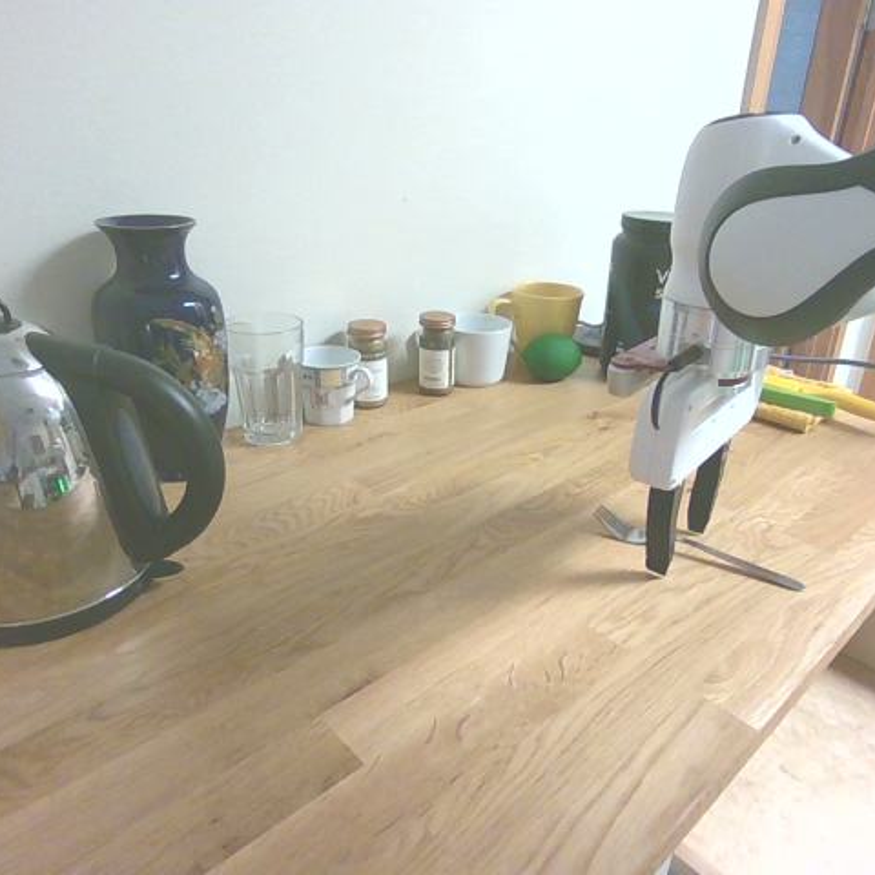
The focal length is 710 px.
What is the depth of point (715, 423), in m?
0.567
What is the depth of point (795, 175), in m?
0.379
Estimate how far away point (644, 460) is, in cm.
51.9
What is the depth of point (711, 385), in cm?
53.2
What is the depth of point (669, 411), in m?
0.502
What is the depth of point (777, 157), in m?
0.473
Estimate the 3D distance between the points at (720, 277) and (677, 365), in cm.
9.8
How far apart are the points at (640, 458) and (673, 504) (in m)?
0.067
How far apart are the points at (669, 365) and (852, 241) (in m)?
0.154
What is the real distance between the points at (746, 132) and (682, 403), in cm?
18.4
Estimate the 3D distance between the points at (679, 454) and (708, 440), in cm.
6.2
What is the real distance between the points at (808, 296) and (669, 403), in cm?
13.7
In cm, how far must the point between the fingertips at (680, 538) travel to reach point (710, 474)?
6.4
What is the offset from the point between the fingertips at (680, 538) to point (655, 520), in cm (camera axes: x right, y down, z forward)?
-3.6, -2.3, -5.3
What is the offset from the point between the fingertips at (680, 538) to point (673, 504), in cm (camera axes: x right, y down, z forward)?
-2.6, -3.8, -7.3
